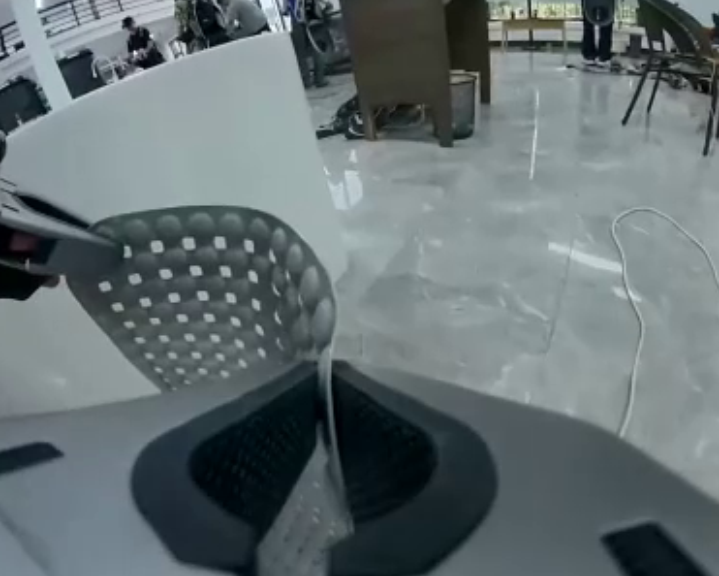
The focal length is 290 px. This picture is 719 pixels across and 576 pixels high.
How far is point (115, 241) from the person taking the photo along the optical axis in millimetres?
175

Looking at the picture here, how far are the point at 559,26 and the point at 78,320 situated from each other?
455.1cm

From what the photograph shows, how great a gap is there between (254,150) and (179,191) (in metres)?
0.144

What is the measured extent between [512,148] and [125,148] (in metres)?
1.291

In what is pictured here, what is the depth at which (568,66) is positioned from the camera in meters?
1.950

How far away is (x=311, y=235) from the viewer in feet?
2.010

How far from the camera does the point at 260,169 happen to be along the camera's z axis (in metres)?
0.444

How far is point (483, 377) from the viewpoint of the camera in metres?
0.527

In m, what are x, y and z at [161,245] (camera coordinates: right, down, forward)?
(-0.134, -0.023, 0.171)

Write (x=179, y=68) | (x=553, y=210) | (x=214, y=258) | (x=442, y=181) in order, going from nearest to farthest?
(x=214, y=258), (x=179, y=68), (x=553, y=210), (x=442, y=181)

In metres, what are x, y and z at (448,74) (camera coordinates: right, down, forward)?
(0.371, -0.795, 0.914)

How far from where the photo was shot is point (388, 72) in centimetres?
101.8

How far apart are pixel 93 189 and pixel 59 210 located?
5.82 inches

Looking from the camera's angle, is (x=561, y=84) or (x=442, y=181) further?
(x=561, y=84)

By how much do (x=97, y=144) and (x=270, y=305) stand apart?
29.9 centimetres

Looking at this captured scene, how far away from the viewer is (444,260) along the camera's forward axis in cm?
72.9

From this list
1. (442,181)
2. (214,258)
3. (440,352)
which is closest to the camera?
(214,258)

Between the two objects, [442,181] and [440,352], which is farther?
[442,181]

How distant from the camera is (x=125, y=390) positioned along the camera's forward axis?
39.7 centimetres

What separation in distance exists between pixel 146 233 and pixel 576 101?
84.56 inches

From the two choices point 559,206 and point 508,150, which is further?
point 508,150

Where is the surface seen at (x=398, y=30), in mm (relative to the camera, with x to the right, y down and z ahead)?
(182, -977, 850)

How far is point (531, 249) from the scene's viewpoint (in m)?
0.696
